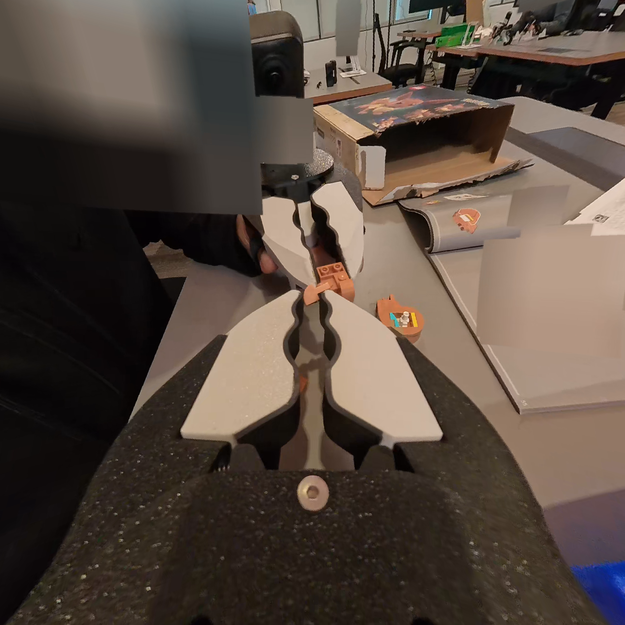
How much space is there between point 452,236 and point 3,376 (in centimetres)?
37.1

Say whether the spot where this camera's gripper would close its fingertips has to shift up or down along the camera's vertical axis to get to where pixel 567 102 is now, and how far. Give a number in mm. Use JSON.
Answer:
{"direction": "up", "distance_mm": 1476}

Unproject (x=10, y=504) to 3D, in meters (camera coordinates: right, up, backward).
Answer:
(-0.164, -0.104, -0.143)

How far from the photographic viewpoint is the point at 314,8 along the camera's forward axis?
13.942 ft

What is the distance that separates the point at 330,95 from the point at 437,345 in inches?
70.39

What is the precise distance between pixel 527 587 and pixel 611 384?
0.23 meters

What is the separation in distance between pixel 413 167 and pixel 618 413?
445 mm

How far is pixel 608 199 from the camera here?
0.31 metres

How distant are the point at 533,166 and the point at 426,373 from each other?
0.53 metres

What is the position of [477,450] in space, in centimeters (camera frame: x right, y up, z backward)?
(3.8, -3.2, -6.1)

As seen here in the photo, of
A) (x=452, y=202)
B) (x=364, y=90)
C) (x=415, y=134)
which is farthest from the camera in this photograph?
(x=364, y=90)

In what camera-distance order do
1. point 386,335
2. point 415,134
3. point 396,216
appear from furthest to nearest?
point 415,134 → point 396,216 → point 386,335

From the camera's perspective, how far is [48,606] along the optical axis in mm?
40

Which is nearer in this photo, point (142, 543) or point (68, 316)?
point (142, 543)

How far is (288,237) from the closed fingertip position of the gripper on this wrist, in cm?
5.0

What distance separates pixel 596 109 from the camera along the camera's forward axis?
181.8 cm

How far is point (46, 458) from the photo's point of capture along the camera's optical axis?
163 mm

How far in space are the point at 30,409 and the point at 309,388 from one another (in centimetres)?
17.8

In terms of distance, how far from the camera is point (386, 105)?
0.50 meters

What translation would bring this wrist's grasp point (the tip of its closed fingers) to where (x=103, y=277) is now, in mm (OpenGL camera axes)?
(-185, 21, -88)

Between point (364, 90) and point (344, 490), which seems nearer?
point (344, 490)

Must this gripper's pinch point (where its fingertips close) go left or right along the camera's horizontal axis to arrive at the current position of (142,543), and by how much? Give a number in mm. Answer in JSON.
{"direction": "left", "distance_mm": 28}

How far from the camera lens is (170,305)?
1.127 ft

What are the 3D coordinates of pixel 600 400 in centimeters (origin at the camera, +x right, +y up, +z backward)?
(19.8, -6.1, -18.0)

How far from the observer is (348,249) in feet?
0.53

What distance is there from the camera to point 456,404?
72 millimetres

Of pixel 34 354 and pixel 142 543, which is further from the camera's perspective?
pixel 34 354
